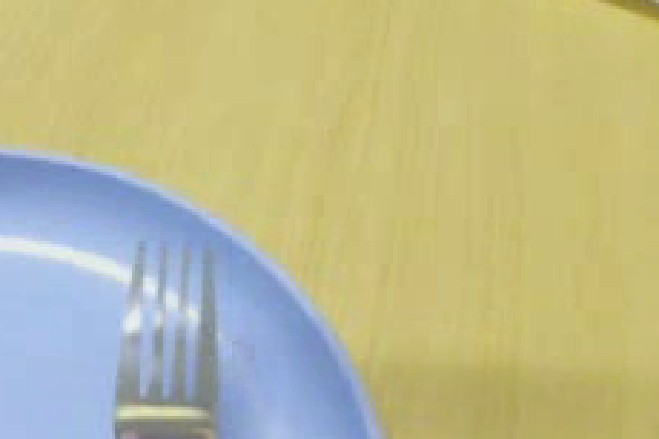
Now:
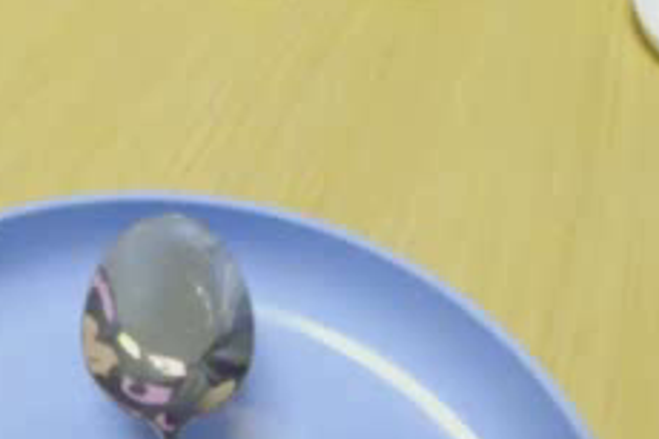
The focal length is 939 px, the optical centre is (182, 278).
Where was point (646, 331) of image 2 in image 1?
[425, 213]
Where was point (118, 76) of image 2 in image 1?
out of view
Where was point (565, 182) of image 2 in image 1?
[337, 77]
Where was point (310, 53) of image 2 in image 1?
out of view
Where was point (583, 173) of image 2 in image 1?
[356, 65]
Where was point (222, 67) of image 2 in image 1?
out of view
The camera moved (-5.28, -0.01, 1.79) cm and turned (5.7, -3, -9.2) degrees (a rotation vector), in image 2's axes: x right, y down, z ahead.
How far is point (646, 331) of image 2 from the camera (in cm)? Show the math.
Same point in image 1: (425, 213)
Lens distortion: too large to triangulate
Depth ≈ 27.2 cm
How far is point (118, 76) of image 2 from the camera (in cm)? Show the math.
Same point in image 1: out of view, so can't triangulate
Depth ≈ 32.6 cm
